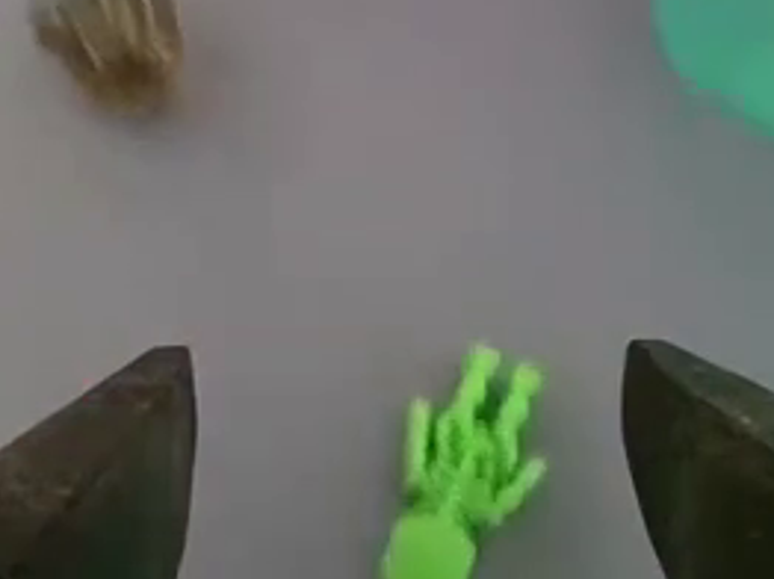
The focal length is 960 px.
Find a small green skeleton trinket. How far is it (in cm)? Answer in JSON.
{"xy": [474, 480], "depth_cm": 12.5}
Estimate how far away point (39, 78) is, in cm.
15.4
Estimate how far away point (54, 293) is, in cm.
14.2
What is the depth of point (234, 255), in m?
0.145
